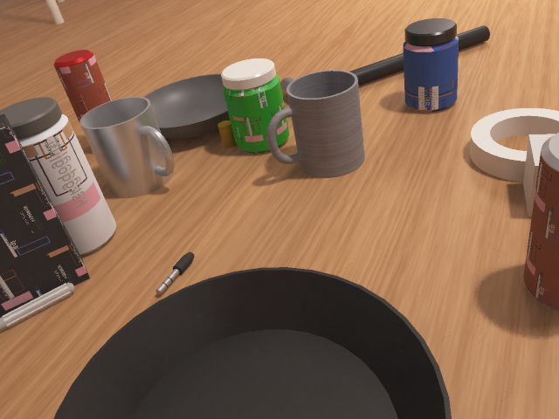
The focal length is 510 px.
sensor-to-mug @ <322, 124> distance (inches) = 20.8
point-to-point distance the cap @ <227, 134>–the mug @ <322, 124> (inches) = 6.7
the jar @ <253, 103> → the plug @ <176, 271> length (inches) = 9.1
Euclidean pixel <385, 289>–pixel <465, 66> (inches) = 18.4
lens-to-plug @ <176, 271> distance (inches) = 18.5
